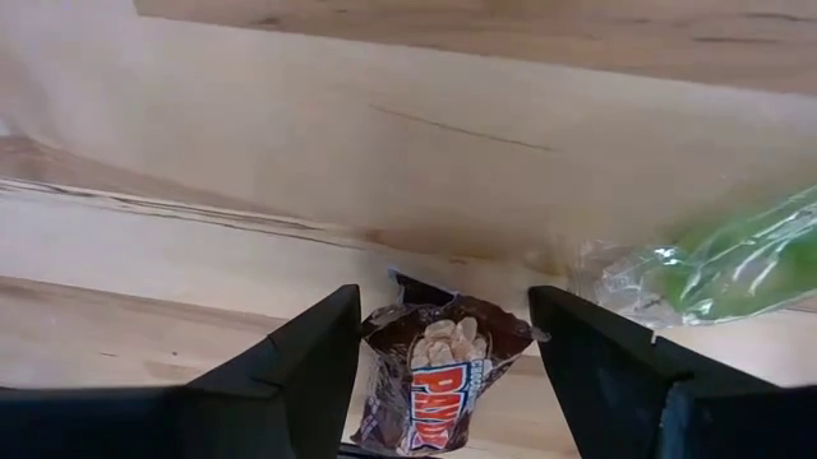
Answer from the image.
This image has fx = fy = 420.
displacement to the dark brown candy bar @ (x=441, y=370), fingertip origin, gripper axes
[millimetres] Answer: 5 to the left, 3 down and 23 back
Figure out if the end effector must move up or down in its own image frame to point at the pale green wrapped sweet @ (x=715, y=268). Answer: up
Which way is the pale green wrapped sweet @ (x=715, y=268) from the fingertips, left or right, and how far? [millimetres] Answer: 59 to the right
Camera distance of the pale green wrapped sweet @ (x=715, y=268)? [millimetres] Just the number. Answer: 96
